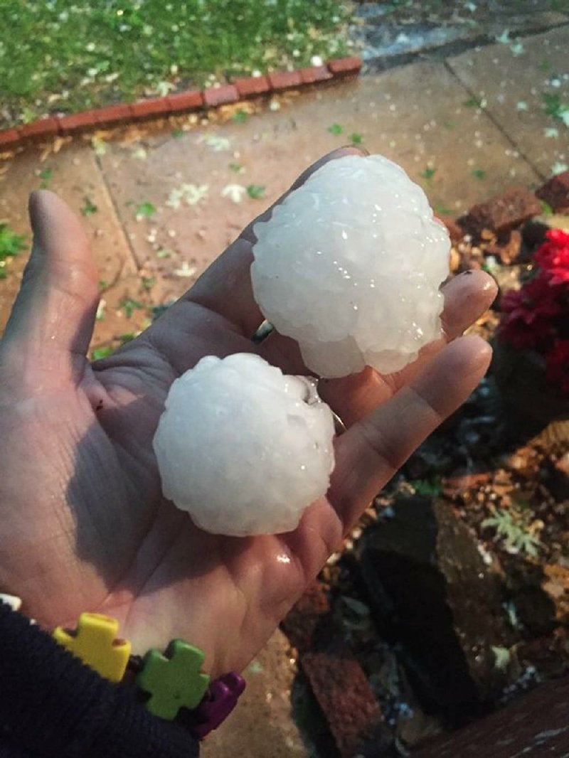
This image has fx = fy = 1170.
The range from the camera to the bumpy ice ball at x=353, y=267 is 31 centimeters.
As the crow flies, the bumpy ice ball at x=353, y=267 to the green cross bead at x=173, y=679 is 11 centimeters.
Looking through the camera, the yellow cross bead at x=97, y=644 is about 28 centimeters away.
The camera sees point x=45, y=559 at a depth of 29 centimeters.
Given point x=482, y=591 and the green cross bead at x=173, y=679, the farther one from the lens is point x=482, y=591.
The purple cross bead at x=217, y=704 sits 29 centimeters from the camera.
